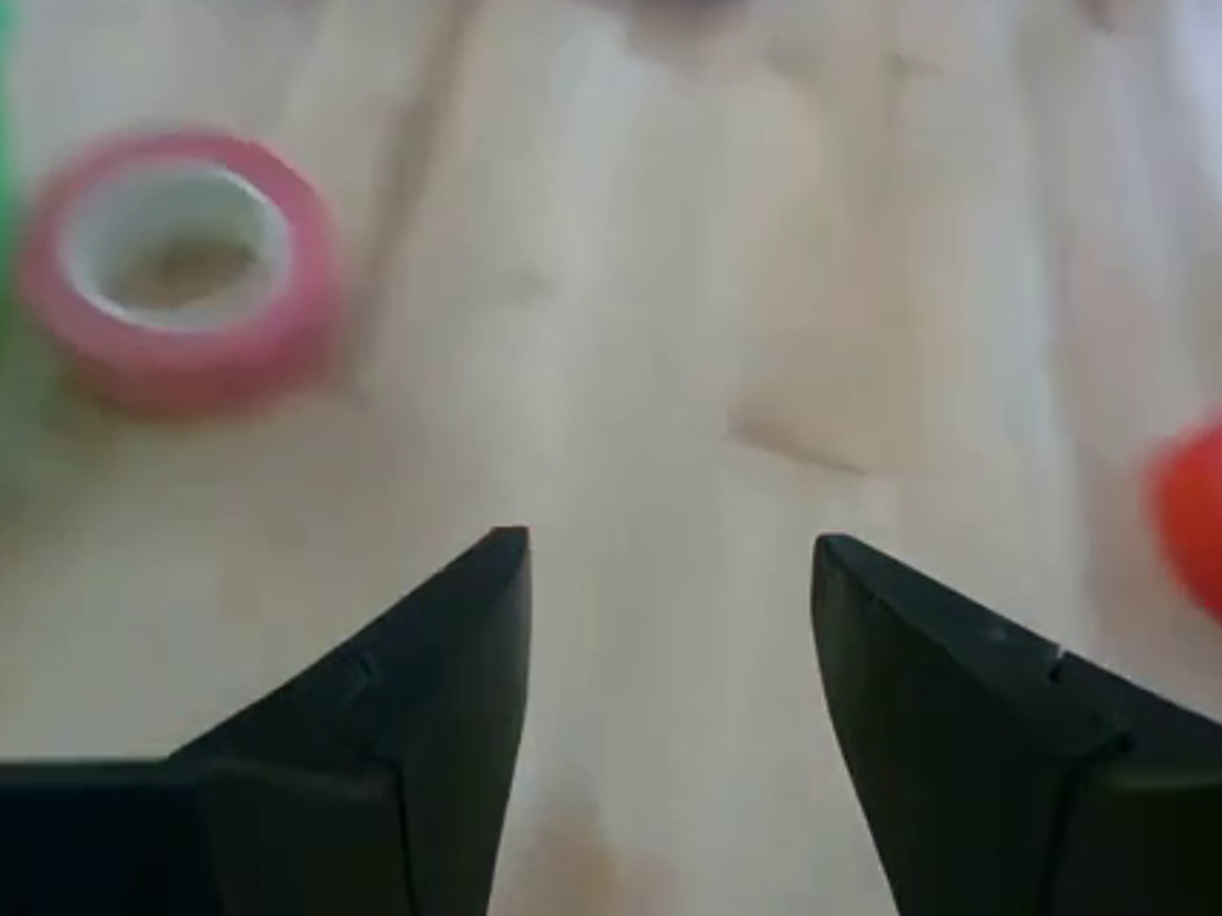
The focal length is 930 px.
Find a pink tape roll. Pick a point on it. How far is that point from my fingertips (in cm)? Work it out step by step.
Where the fingertips would meet: at (674, 571), depth ≈ 11.0 cm
Pink tape roll: at (164, 190), depth ≈ 20.3 cm
Ahead = object depth - fingertip depth = 20.3 - 11.0 = 9.3 cm
Right of the fingertips ≈ -10.3 cm
Down from the fingertips ≈ -6.7 cm
Total distance = √(ahead² + right² + down²) = √(9.3² + (-10.3)² + (-6.7)²) = 15.4 cm
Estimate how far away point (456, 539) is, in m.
0.198
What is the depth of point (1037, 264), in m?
0.273
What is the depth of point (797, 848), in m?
0.181
